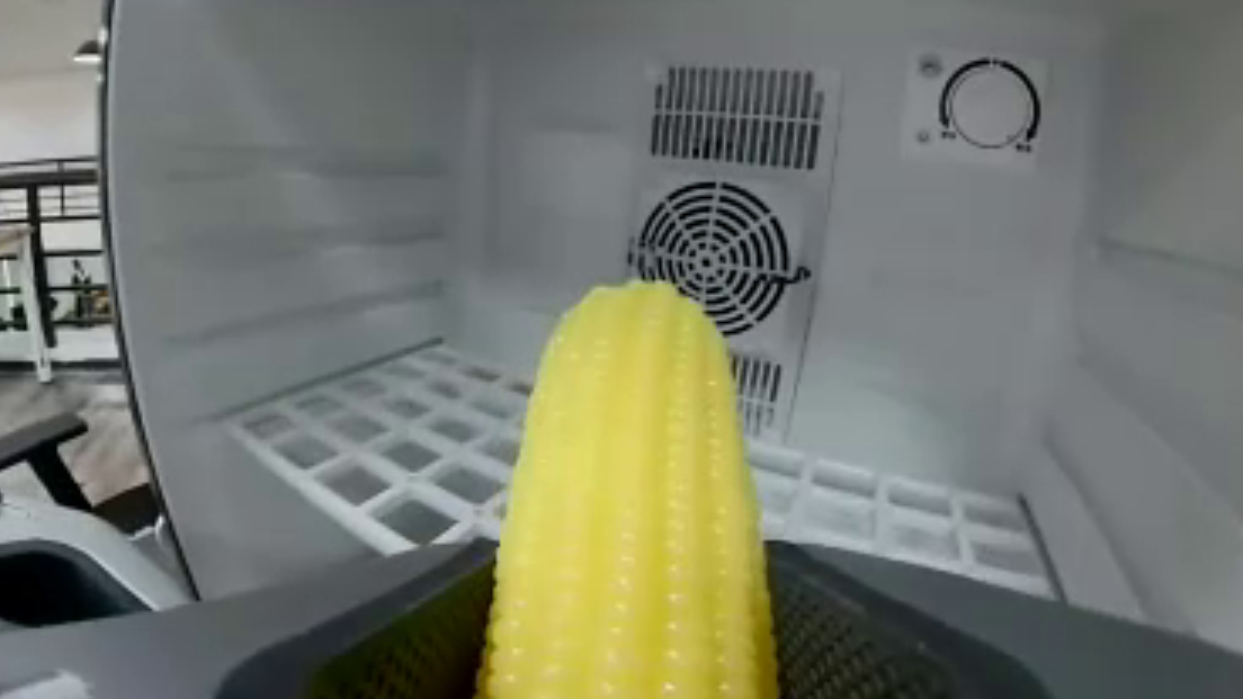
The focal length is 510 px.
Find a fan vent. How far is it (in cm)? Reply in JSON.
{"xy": [717, 241], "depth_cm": 26.0}
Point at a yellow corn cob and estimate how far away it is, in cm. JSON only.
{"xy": [626, 697], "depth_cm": 6.2}
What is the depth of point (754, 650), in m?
0.074
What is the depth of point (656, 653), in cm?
6.7
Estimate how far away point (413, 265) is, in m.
0.300
